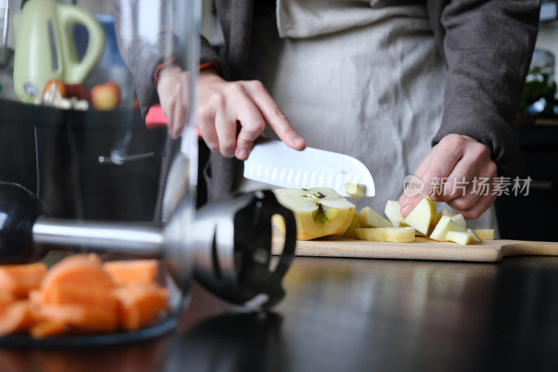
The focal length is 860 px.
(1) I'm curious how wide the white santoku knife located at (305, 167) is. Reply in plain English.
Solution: Maybe 44 millimetres.
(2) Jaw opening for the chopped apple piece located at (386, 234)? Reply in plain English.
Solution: Something like 13 millimetres.
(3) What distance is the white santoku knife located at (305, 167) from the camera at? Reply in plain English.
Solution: 941 millimetres, roughly.
